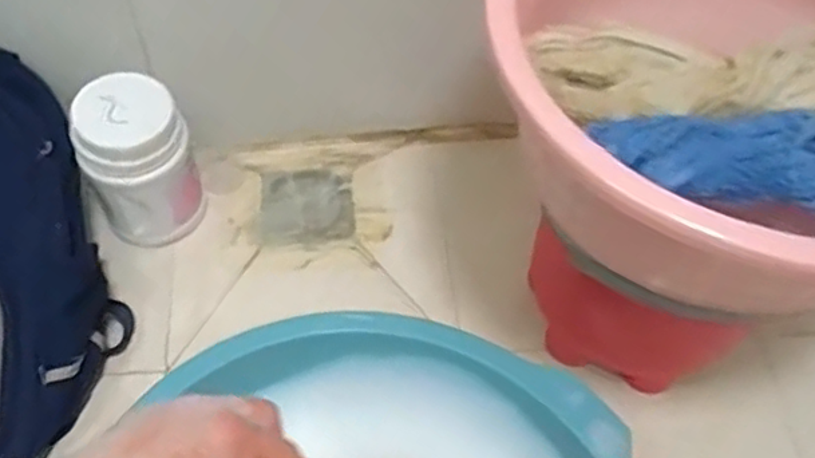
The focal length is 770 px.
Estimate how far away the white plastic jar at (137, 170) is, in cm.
79.3
